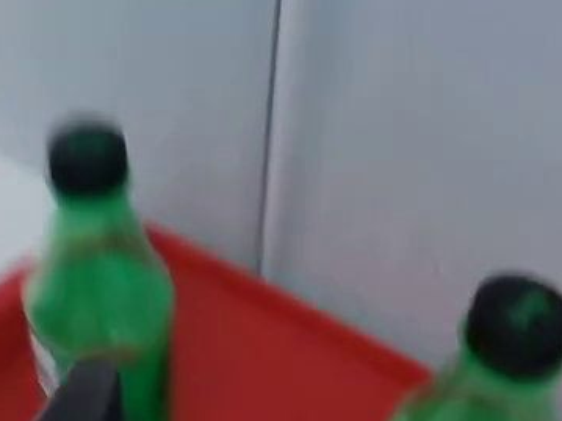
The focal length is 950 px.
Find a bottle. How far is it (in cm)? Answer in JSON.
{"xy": [99, 291], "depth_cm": 36.5}
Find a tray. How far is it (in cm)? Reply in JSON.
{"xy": [287, 393], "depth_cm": 55.8}
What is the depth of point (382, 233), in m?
0.524
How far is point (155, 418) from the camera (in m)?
0.408
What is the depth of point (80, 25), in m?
0.582
